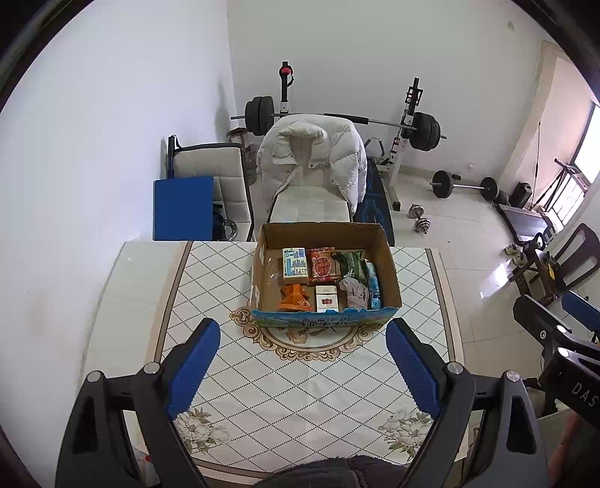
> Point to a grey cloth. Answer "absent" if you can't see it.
(354, 293)
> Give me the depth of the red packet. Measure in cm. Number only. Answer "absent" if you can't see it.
63.2
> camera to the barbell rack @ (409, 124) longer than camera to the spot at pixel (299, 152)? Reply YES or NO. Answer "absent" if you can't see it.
YES
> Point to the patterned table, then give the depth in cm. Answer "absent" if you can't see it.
(300, 383), 47.6 centimetres
